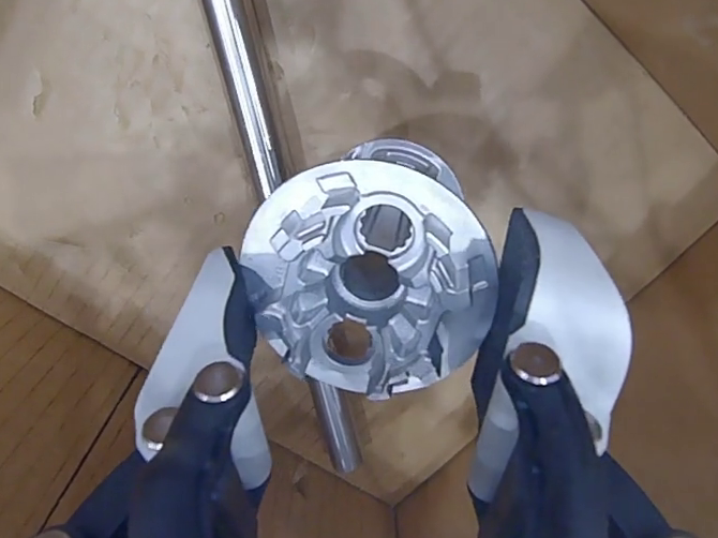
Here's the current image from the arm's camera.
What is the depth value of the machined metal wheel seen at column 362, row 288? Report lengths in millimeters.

103 mm

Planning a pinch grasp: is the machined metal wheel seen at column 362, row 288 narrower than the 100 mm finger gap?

Yes

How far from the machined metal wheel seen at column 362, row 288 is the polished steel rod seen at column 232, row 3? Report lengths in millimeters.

99 mm

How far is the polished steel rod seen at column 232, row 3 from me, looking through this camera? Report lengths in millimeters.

151 mm

